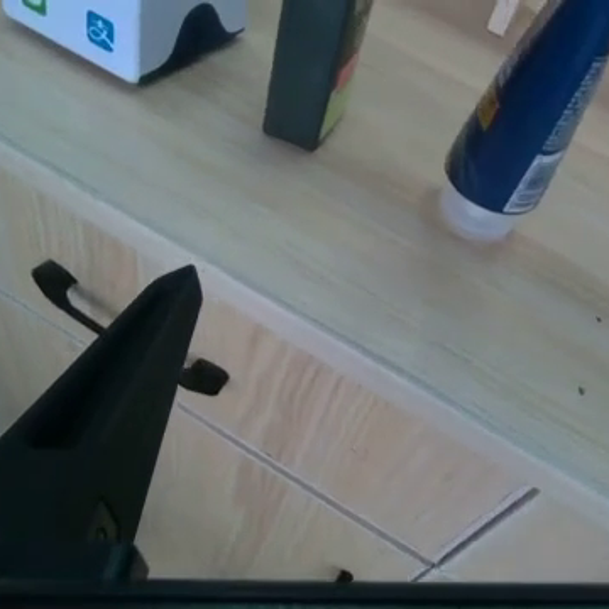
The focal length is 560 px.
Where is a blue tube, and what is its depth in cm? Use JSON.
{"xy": [533, 102], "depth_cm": 23.8}
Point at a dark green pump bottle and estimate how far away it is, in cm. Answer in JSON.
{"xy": [313, 68], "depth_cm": 29.2}
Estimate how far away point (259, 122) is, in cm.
33.8
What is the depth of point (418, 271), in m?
0.298
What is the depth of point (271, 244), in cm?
28.4
